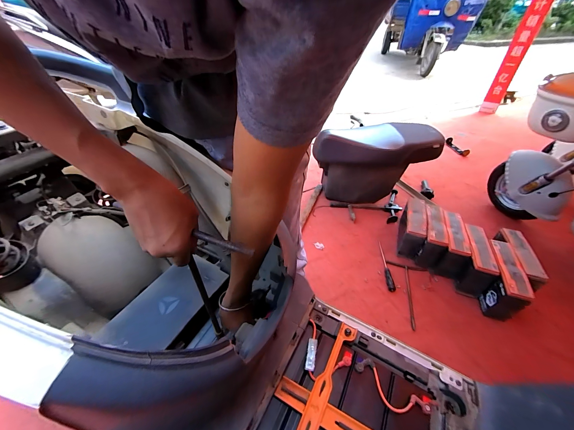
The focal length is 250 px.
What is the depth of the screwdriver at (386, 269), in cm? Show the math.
Opposite edges: (378, 242), (395, 291)
Real span across the line of sight ≈ 24.2 cm
Span in the image = √((395 − 378)² + (291 − 242)²) = 52 px
Depth = focal length × real span / span in the image = 250 × 24.2 / 52 = 116.3 cm
